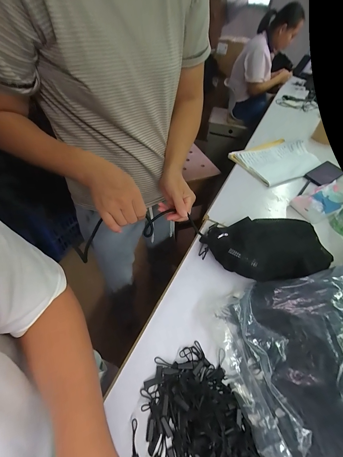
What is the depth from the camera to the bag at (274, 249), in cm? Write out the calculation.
Edges: (208, 249), (326, 249)
True size parallel to the image plane ≈ 25.7 cm
Size in pixels = 326 - 208 = 118 px
Focal length ≈ 210 px
Depth = focal length * true size / size in pixels = 210 * 25.7 / 118 = 45.7 cm
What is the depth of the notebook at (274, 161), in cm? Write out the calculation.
Edges: (228, 155), (320, 163)
True size parallel to the image plane ≈ 34.5 cm
Size in pixels = sqrt((320 - 228)^2 + (163 - 155)^2) = 92 px
Depth = focal length * true size / size in pixels = 210 * 34.5 / 92 = 78.8 cm
